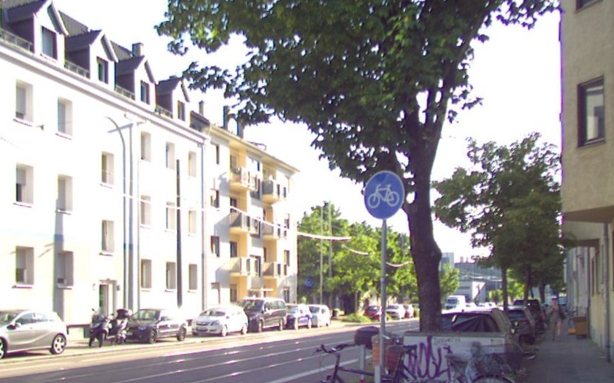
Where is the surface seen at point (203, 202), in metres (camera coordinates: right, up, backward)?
(-6.04, -0.59, -41.97)

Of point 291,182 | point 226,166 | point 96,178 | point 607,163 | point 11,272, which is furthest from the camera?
point 291,182

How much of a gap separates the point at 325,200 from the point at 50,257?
147ft

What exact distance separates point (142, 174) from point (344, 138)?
26847 mm

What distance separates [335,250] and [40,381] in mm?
56341

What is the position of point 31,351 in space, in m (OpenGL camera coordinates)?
(-8.72, -4.84, -21.90)

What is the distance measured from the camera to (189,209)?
41.0m

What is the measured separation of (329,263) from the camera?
213 feet

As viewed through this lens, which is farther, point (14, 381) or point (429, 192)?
point (14, 381)

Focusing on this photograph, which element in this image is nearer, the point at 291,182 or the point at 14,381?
the point at 14,381

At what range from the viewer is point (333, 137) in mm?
9581

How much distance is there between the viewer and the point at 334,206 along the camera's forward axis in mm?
72191

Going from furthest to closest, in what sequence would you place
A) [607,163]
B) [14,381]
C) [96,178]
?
1. [96,178]
2. [607,163]
3. [14,381]

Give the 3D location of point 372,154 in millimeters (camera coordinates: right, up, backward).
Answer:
(839, 465, -9894)

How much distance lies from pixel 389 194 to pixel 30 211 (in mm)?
21630

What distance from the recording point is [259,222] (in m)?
50.5

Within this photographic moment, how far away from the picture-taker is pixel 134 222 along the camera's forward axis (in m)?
34.6

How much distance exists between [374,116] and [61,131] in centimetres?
2256

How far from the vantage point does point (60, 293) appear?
28.7m

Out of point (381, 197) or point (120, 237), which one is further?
point (120, 237)

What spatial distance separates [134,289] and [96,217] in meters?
4.34

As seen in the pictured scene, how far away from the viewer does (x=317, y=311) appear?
163 feet

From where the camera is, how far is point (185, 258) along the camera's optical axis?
39307 mm
